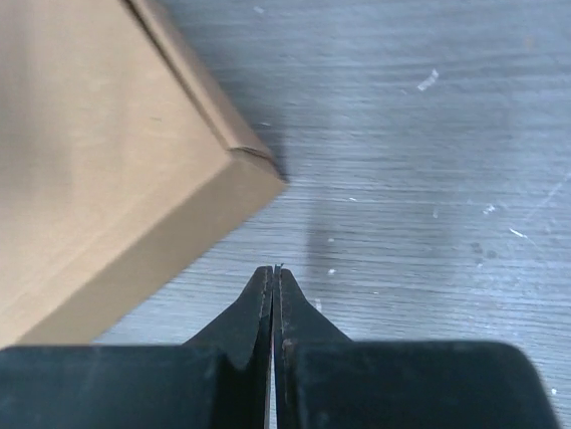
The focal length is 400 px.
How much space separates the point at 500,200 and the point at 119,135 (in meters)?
0.187

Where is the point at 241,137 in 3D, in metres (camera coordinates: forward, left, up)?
(0.179, 0.020, 0.035)

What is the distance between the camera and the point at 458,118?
0.204 m

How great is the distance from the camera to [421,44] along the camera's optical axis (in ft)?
0.680

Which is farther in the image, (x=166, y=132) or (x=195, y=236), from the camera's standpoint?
(x=195, y=236)

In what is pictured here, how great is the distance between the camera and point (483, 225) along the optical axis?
202 millimetres

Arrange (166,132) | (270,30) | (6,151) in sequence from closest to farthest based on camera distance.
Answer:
1. (166,132)
2. (6,151)
3. (270,30)

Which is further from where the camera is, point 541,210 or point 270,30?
point 270,30

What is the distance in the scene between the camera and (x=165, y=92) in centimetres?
17.2

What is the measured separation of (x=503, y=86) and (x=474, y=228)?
72 mm

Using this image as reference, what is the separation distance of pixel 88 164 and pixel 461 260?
0.190m

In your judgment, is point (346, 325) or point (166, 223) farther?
point (346, 325)

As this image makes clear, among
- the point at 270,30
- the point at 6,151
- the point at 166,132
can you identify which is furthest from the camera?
the point at 270,30

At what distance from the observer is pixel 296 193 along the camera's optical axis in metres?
0.223

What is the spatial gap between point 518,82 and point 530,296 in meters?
0.107

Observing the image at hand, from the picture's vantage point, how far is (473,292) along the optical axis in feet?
0.667

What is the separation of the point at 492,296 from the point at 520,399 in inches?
7.59

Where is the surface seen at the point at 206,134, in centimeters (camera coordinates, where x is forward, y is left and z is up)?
(16.7, 3.4, 3.4)

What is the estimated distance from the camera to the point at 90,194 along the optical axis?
0.597 ft

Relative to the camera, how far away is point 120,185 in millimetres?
178

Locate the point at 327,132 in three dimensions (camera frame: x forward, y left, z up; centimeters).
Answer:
(21.8, -2.3, 4.5)

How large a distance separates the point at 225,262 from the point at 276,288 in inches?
4.70

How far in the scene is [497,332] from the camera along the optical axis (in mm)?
201
